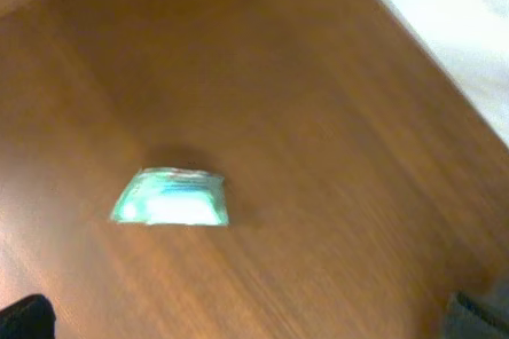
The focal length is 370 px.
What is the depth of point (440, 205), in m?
0.501
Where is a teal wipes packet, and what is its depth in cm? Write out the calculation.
Location: (171, 195)
Edge pixels: (122, 194), (224, 197)
Size in the image = √((224 - 122)² + (197 - 194)²) = 102 px
Real size ≈ 11.6 cm
Distance from the camera = focal length · real size / size in the image = 370 · 11.6 / 102 = 42.1 cm
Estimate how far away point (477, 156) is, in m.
0.523
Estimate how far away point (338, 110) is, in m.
0.513
